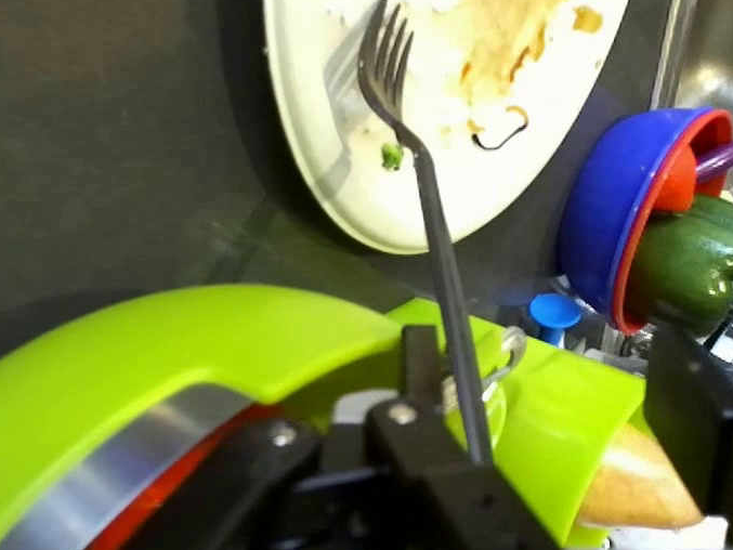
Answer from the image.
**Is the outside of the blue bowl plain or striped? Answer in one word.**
Plain

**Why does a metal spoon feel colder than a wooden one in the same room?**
Metal conducts heat away from your hand faster than wood does.

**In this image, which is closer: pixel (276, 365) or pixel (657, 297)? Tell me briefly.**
The nearer one is pixel (276, 365).

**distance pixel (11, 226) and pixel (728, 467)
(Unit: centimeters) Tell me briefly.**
roughly 16.2 centimeters

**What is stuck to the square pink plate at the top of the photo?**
The plate is actually rounded and cream-coloured, and it has food scraps on it.

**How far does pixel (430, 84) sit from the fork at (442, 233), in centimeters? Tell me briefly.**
Close to 10.1 centimeters.

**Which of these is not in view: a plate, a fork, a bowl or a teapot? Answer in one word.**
Teapot

